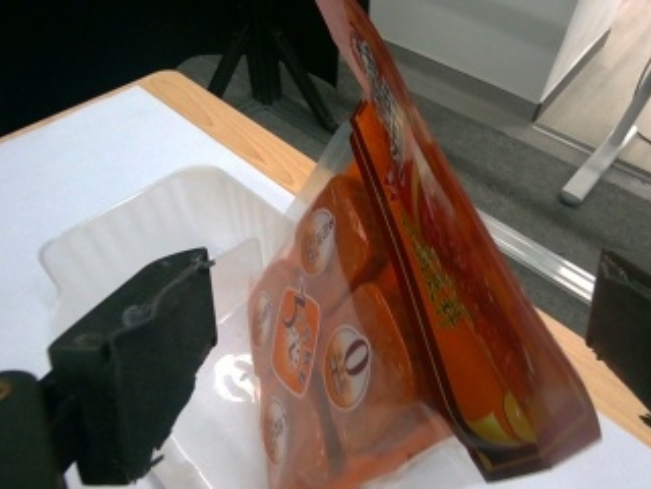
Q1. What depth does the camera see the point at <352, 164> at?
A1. 22.8 centimetres

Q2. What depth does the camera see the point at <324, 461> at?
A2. 20.7 centimetres

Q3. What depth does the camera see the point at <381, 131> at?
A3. 21.0 centimetres

